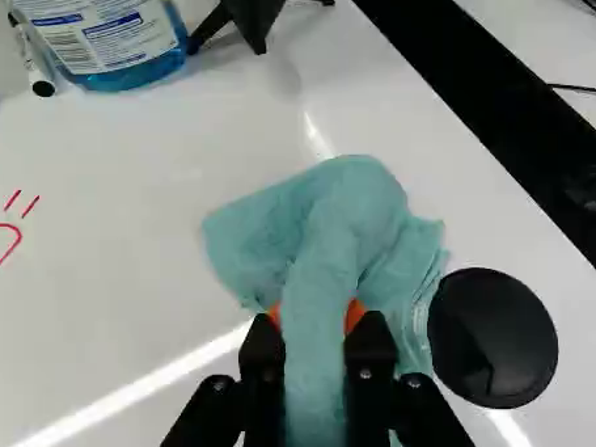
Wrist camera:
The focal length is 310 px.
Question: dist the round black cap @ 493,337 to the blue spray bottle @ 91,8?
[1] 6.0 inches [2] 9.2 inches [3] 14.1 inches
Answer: 3

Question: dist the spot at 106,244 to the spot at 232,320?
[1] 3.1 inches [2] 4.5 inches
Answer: 2

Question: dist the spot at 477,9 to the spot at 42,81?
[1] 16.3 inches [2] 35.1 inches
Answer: 1

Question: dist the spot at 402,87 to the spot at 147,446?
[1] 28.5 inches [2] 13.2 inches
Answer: 2

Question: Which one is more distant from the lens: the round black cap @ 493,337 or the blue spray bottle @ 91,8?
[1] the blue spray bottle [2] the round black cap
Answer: 1

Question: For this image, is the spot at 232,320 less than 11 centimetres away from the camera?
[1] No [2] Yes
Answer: 1

